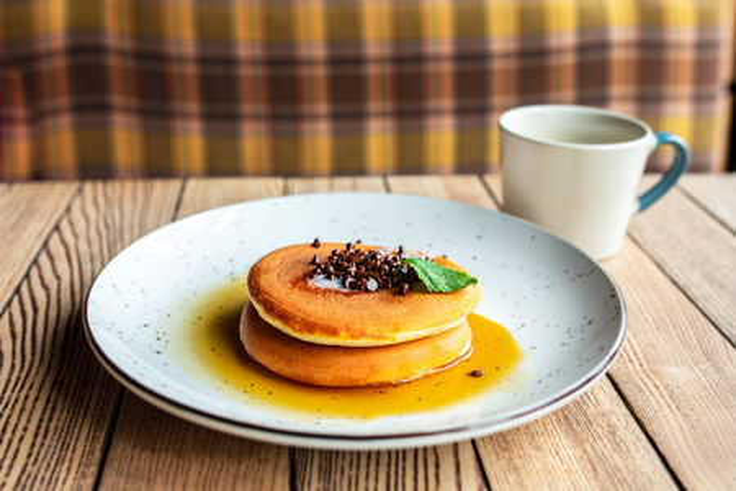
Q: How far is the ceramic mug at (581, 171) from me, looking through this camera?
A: about 699 mm
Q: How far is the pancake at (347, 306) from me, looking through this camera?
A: about 551 mm
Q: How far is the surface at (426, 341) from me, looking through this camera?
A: about 559 mm
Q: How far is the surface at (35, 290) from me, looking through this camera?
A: about 659 mm
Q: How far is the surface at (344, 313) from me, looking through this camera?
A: about 545 mm
